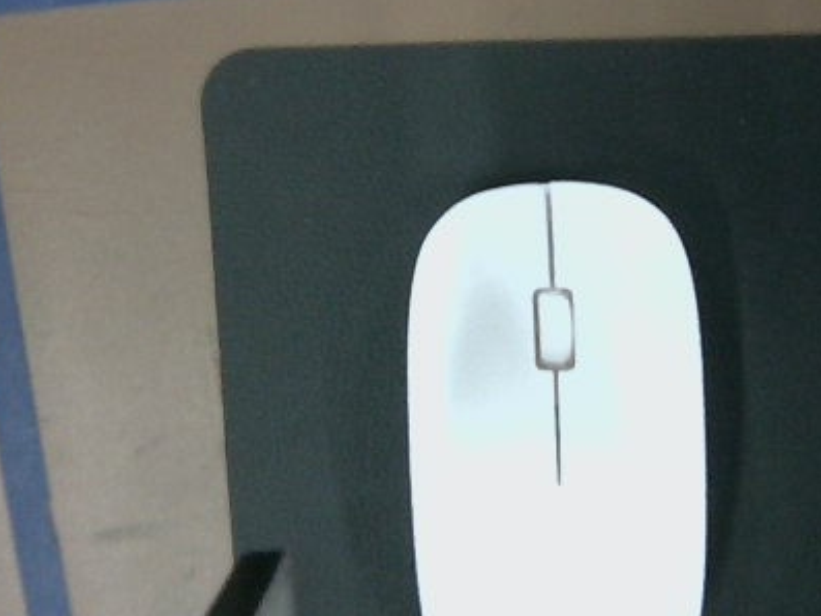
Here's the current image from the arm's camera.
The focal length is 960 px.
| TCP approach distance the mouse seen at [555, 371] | 3 centimeters |
